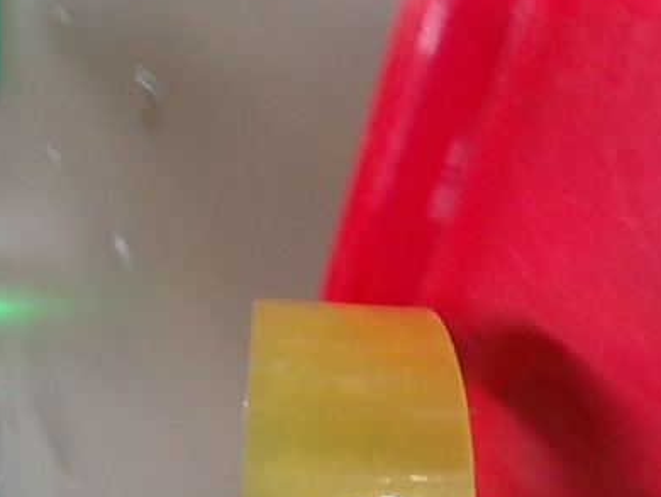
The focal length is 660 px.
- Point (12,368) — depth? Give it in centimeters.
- 87.2 cm, roughly.
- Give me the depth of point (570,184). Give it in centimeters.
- Roughly 19.2 cm.
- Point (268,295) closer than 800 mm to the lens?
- Yep
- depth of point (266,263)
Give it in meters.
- The camera is 0.344 m from point (266,263).
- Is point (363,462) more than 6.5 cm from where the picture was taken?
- Yep
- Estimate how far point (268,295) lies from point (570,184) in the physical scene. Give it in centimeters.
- Around 18.9 cm.
